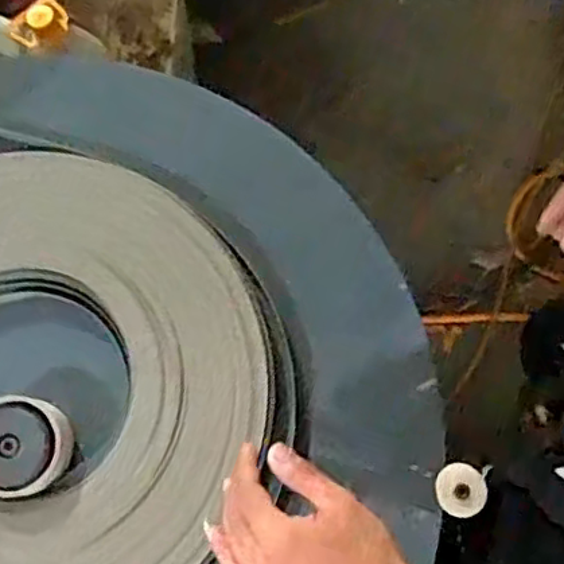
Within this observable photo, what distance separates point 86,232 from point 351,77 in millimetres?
1194

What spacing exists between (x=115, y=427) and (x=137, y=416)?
21 millimetres

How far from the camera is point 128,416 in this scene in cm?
65.6

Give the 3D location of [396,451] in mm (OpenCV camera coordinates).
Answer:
(102, 150, 669)

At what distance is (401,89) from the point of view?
180.1 centimetres

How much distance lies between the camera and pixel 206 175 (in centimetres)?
72.1

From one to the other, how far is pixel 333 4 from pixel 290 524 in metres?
1.61

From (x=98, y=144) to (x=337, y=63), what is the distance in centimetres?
120.9

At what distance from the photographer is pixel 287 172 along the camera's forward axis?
721mm

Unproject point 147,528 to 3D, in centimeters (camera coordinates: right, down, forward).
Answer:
(-11.2, 20.7, 64.4)

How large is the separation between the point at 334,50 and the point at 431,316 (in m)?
0.70

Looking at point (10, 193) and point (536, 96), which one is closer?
point (10, 193)

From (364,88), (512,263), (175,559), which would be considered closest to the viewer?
(175,559)

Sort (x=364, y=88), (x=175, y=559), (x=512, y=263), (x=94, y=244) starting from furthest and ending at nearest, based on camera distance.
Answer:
1. (x=364, y=88)
2. (x=512, y=263)
3. (x=94, y=244)
4. (x=175, y=559)

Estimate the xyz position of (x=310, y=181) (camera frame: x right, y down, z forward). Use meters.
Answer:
(0.028, -0.094, 0.722)

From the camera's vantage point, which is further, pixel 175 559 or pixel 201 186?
pixel 201 186

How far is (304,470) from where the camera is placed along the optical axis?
1.776 feet

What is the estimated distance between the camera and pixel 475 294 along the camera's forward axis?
5.165 feet

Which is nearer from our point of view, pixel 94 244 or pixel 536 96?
pixel 94 244

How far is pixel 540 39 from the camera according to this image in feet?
5.34

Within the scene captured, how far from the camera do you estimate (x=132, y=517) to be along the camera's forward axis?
646 mm

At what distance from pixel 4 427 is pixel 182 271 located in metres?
0.20

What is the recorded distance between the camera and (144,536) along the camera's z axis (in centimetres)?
64.3
